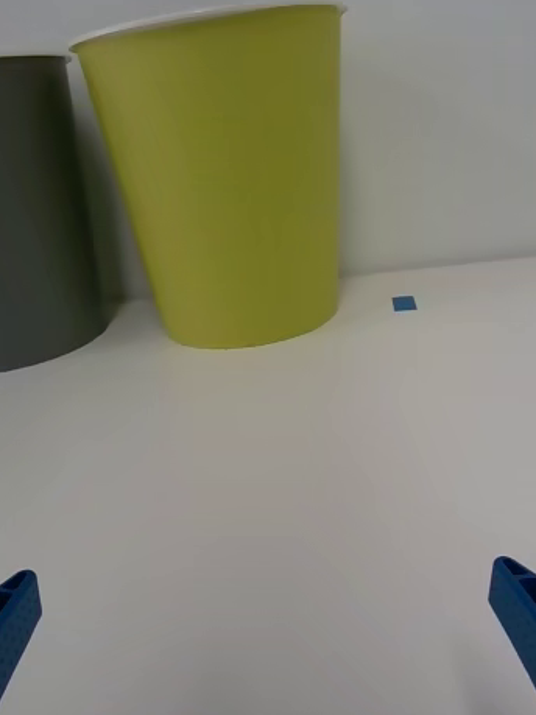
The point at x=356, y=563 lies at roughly 0.25 meters from the camera.
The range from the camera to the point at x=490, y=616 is 0.22 meters.
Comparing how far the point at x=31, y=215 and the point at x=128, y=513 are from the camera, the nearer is the point at x=128, y=513.
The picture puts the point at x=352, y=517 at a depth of 0.28 meters.
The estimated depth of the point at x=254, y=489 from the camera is 0.31 meters.
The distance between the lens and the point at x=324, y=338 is 0.49 meters.
